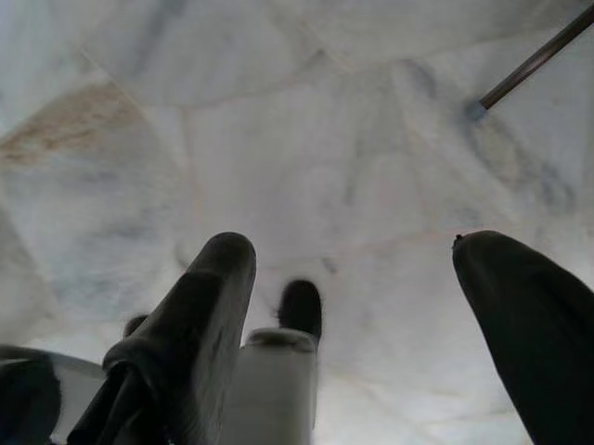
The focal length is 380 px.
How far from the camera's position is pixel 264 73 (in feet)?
2.174

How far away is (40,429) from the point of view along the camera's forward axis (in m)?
0.310

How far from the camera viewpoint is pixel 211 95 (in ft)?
2.189

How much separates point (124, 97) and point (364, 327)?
595mm

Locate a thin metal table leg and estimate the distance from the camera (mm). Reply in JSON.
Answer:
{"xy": [534, 60], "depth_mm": 541}

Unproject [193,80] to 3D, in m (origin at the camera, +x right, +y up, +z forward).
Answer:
(-0.187, 0.257, 0.672)

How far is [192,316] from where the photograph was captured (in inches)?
2.49

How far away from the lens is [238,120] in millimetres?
661

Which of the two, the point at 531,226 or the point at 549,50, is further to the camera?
the point at 531,226

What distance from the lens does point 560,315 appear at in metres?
0.065

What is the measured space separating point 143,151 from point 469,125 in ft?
1.882

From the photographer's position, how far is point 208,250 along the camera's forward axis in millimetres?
92

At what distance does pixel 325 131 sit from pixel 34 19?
612 millimetres

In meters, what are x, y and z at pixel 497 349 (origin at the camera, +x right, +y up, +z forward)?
(0.045, -0.029, 0.083)

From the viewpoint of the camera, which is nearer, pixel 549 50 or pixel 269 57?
pixel 549 50

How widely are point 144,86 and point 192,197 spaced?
22.6 centimetres

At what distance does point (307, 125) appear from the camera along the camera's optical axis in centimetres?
65.2
